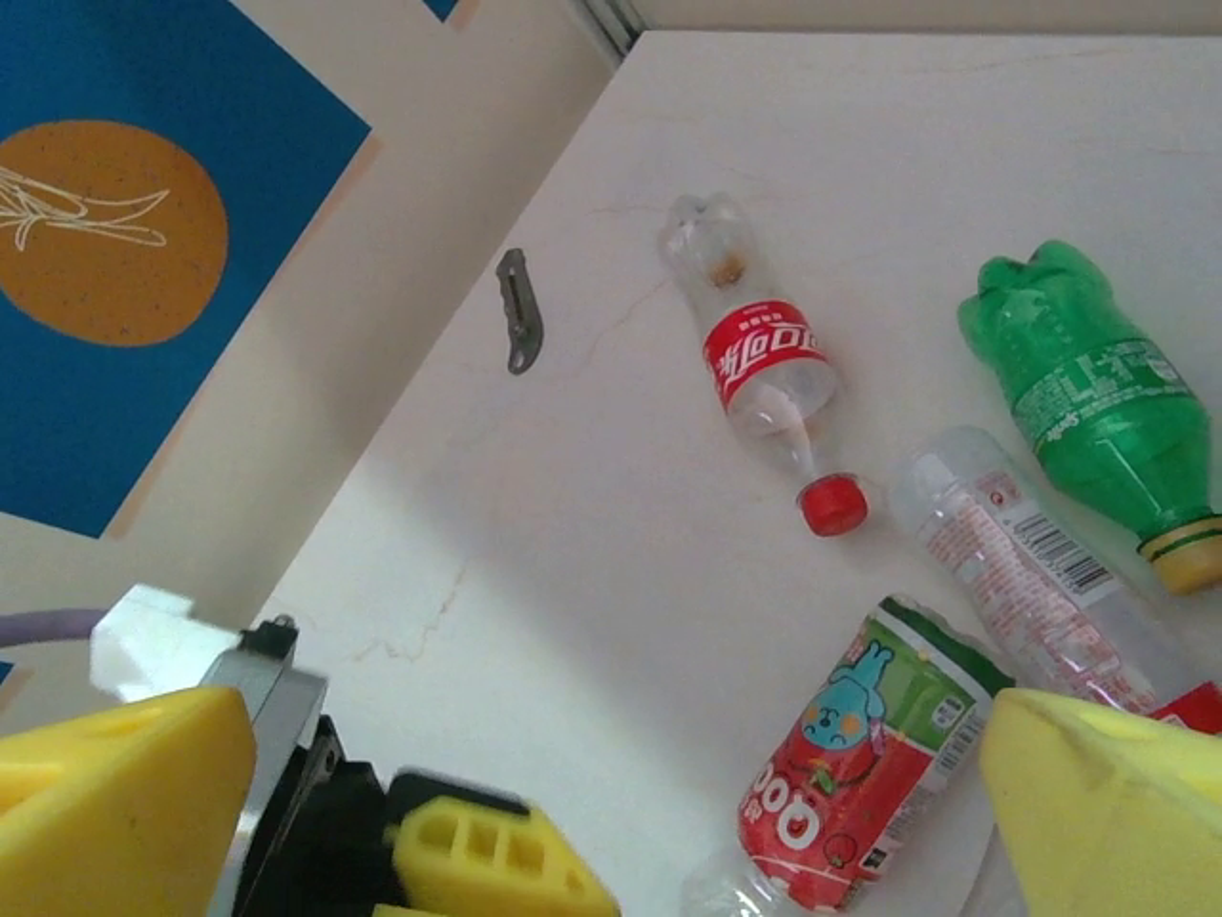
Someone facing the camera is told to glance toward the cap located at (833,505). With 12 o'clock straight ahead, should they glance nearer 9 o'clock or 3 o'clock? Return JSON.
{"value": "9 o'clock"}

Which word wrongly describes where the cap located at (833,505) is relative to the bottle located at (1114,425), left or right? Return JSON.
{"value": "right"}

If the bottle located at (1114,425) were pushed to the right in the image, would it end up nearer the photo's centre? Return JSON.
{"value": "no"}

